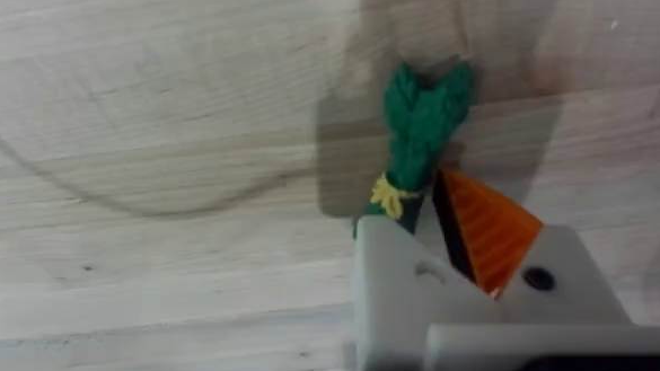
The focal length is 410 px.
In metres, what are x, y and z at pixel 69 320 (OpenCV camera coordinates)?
(-0.146, 0.076, 0.232)

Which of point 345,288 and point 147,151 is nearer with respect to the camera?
point 147,151

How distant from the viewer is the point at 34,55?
158 millimetres

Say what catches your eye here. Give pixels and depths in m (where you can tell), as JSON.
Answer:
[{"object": "dark green vegetable", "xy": [428, 118], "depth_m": 0.175}, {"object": "holder", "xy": [394, 275]}]

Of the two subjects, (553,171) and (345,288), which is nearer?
(553,171)

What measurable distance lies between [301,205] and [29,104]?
11.9 cm

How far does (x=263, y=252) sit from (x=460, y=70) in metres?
0.13

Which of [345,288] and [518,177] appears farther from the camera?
[345,288]

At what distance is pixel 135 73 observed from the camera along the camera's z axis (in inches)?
6.37

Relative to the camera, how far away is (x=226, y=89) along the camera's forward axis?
0.545 feet

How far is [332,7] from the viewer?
0.15 m

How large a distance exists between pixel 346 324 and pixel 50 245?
0.16 metres

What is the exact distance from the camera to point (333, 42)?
0.16m

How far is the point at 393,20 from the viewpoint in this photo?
0.504 feet

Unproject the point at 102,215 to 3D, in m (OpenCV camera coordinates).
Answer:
(-0.108, 0.014, 0.196)

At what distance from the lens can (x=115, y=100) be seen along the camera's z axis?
0.549 feet

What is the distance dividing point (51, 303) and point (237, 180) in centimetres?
13.3

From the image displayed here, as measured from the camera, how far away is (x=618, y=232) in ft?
0.69
